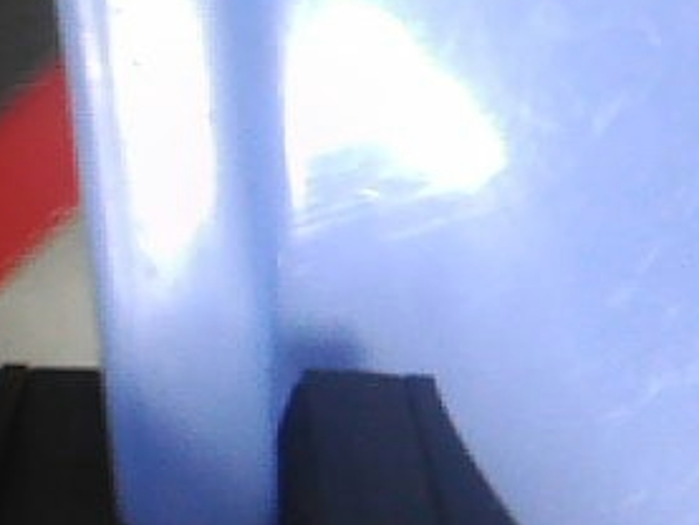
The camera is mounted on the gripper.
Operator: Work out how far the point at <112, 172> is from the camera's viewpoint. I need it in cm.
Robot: Roughly 9.6 centimetres.
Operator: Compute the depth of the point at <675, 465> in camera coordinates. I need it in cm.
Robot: That's 14.6 centimetres.
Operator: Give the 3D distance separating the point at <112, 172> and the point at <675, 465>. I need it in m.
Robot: 0.079 metres
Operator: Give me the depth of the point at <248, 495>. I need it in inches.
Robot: That's 4.0 inches.
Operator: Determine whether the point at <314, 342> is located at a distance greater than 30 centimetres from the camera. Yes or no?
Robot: no
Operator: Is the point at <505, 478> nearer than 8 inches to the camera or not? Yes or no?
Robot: yes
